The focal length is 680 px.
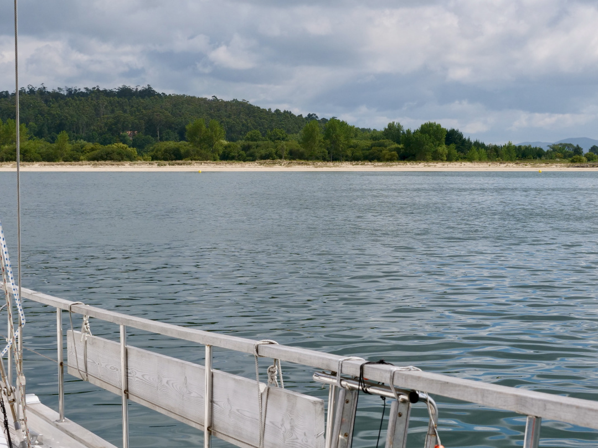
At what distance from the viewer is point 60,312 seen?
6233mm

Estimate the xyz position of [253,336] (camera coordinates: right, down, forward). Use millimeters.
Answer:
(-820, 2031, 12249)

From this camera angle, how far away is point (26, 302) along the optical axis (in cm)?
1580

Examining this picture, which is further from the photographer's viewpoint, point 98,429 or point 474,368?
point 474,368

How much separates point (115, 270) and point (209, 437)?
16850 mm

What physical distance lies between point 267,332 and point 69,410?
4464mm

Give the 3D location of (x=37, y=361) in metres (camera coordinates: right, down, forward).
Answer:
(-4.16, 2.19, 11.02)

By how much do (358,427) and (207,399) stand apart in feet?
13.6

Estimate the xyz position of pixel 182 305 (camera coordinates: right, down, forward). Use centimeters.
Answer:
(-258, 180, 1517)

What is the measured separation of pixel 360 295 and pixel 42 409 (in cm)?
1036

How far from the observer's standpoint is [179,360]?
4.72 metres

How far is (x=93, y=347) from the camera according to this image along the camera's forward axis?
5784mm

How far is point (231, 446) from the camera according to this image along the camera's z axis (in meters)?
7.51

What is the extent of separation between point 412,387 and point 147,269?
1837cm

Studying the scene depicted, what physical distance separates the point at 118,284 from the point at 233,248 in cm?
777

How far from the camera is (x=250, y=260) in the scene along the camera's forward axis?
22178mm

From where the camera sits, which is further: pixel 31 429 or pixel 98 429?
pixel 98 429

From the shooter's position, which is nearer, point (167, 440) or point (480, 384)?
point (480, 384)

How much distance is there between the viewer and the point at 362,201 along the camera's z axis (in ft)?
187

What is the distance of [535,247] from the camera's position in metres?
25.4

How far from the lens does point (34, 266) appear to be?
21.5 metres

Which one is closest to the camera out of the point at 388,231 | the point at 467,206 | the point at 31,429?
the point at 31,429

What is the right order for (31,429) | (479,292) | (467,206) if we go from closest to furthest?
(31,429) < (479,292) < (467,206)
